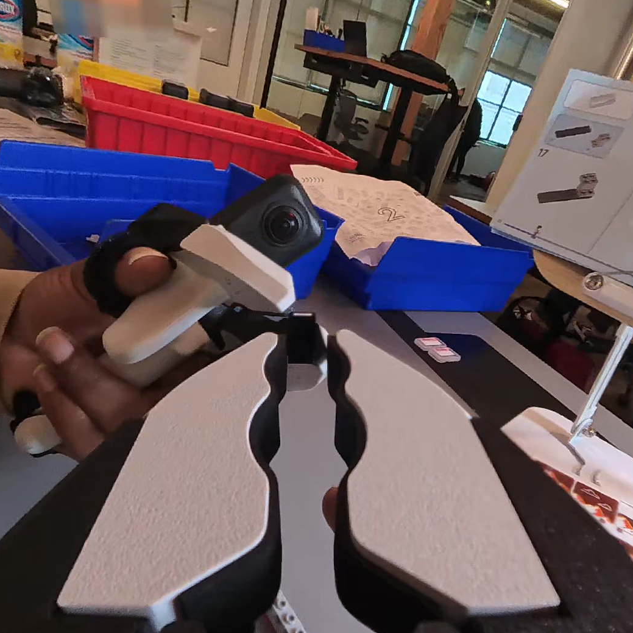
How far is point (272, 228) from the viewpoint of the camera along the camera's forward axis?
0.916 ft

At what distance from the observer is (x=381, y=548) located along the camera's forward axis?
2.65 inches

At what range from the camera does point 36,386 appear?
7.99 inches

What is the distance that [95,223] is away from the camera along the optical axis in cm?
57.3

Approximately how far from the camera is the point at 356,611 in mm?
72

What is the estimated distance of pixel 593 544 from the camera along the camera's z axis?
0.224 feet

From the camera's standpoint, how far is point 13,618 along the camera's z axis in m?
0.057

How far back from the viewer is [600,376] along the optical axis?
406 millimetres
